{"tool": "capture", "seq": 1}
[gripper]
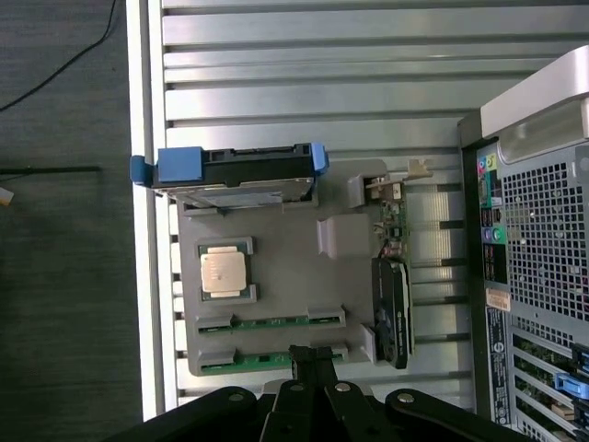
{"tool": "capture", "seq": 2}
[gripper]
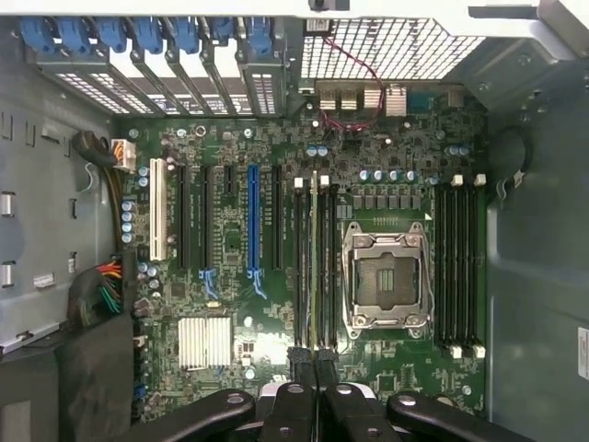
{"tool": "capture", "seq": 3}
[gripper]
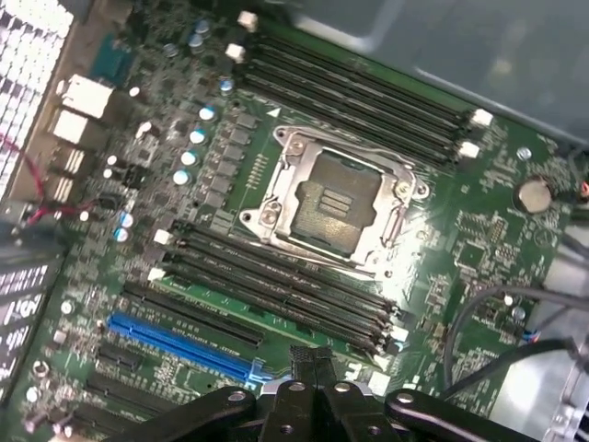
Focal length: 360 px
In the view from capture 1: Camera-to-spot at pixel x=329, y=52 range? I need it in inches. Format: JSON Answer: {"result_in": 15.1}
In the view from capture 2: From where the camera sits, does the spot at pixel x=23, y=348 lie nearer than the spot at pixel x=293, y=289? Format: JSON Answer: {"result": true}
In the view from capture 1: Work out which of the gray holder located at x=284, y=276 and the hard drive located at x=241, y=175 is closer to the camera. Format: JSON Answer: {"result": "hard drive"}
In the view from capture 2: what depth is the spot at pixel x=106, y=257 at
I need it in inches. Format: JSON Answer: {"result_in": 11.9}
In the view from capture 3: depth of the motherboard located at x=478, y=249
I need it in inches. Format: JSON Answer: {"result_in": 9.0}
